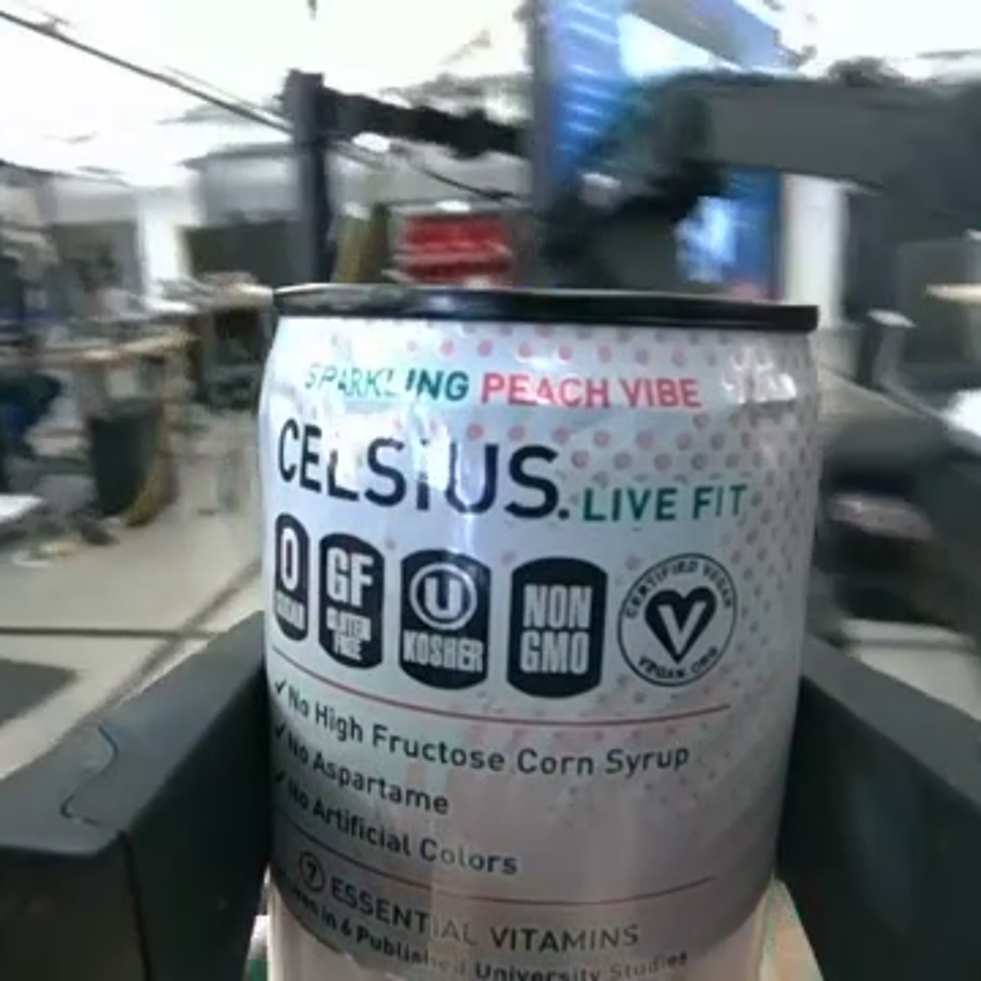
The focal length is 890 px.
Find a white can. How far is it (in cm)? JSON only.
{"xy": [543, 448], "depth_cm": 6.6}
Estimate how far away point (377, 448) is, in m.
0.07
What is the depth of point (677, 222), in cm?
50.6
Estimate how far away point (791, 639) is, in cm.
7.8
